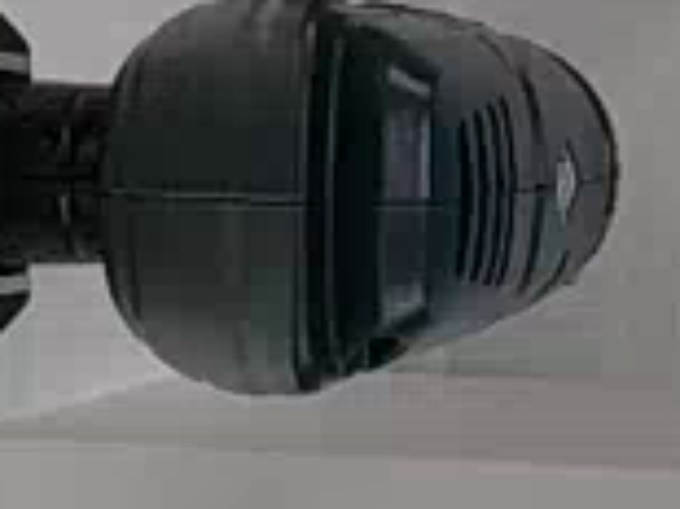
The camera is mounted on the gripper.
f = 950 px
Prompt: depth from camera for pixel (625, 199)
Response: 836 mm

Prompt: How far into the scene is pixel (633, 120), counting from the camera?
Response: 839 mm

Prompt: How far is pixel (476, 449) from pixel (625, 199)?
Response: 595 mm

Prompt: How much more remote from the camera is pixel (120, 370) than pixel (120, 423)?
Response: 94 mm

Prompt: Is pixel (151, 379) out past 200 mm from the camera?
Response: Yes

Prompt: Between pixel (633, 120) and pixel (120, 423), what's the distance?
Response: 642 mm

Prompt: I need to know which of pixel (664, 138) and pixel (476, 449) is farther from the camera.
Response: Pixel (664, 138)

